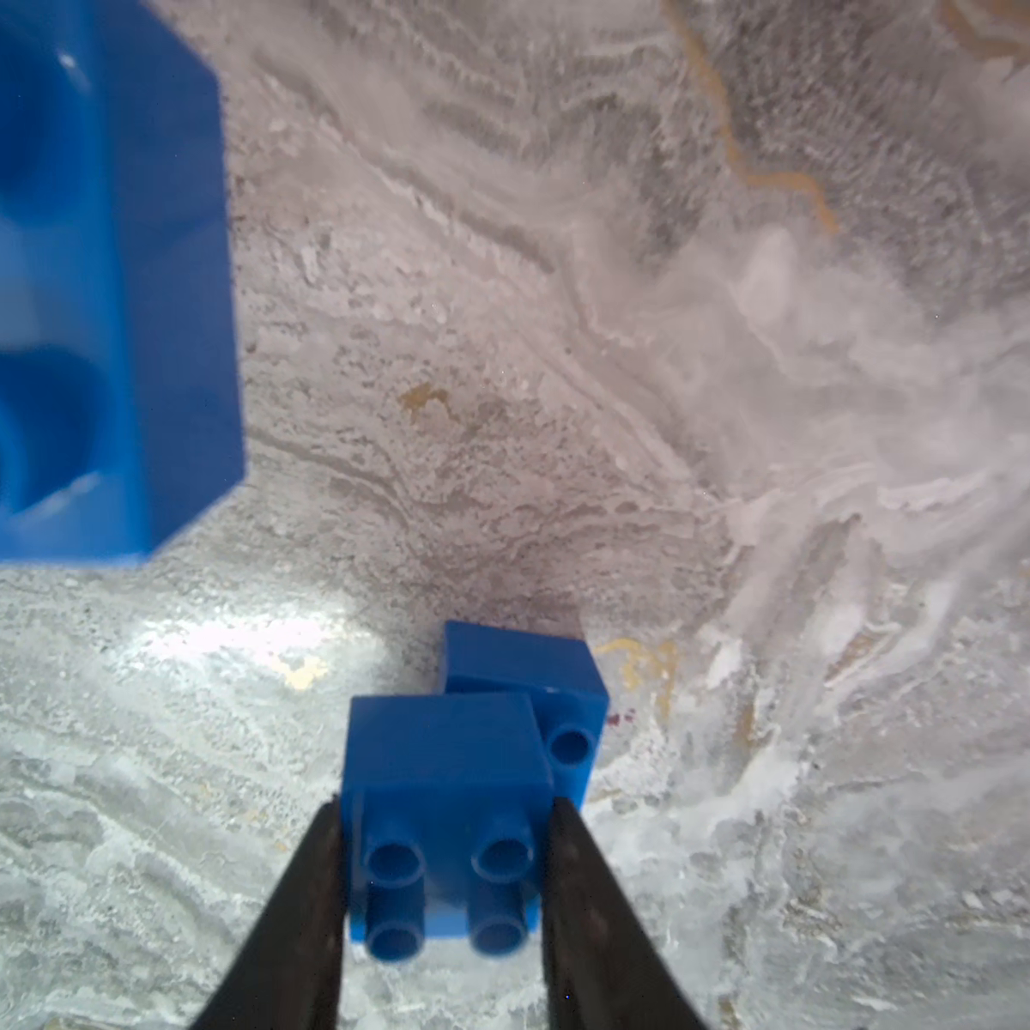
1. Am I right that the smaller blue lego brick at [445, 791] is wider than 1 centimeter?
Yes.
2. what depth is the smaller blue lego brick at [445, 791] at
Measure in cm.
Somewhere near 8.5 centimeters.
